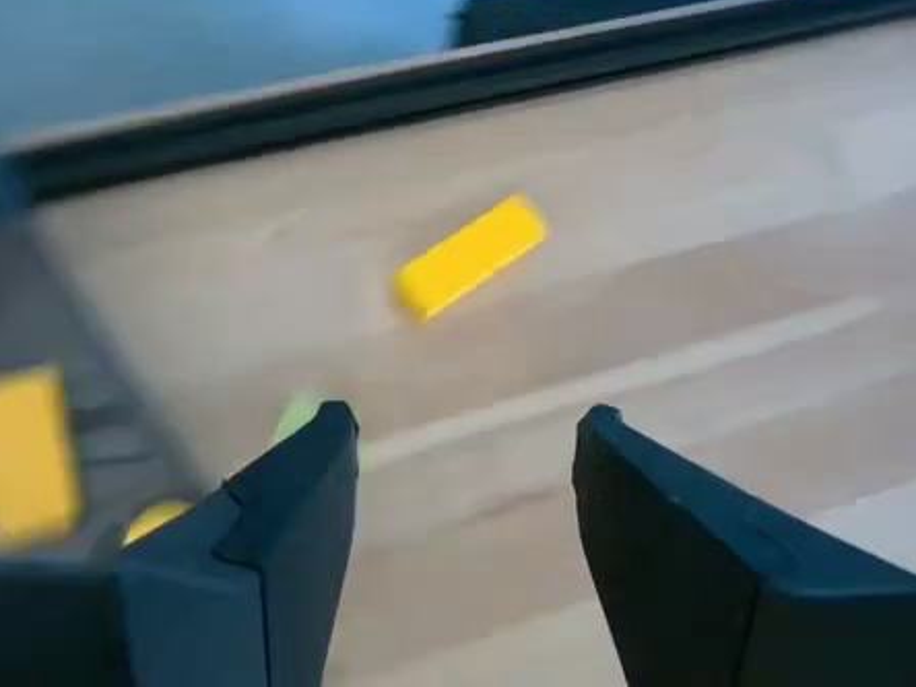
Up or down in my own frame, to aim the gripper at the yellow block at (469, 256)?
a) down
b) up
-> a
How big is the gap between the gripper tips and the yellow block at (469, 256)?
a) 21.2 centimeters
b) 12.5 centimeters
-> a
